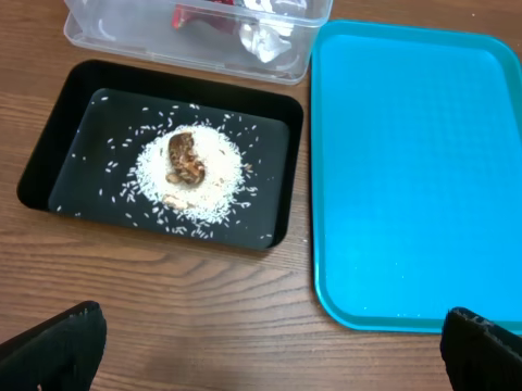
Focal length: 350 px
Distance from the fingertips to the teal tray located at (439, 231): 0.371 m.
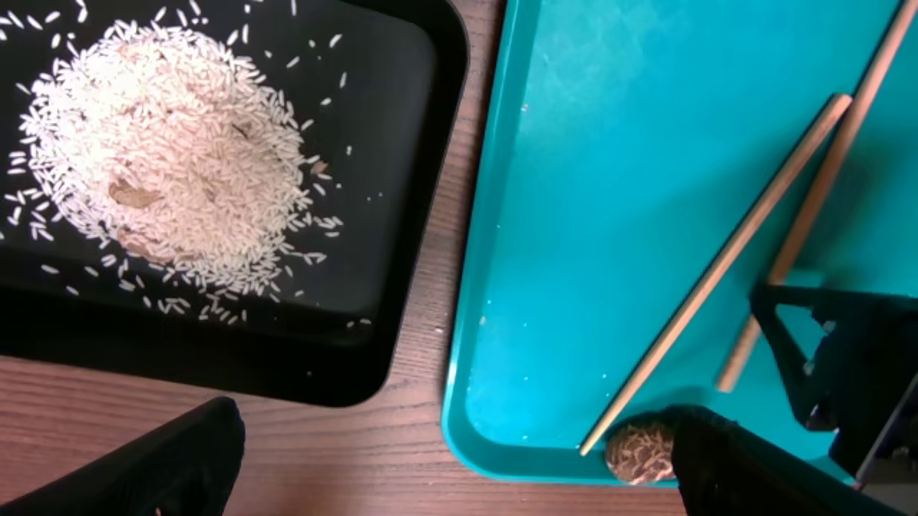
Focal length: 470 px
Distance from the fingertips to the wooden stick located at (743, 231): 0.219 m.
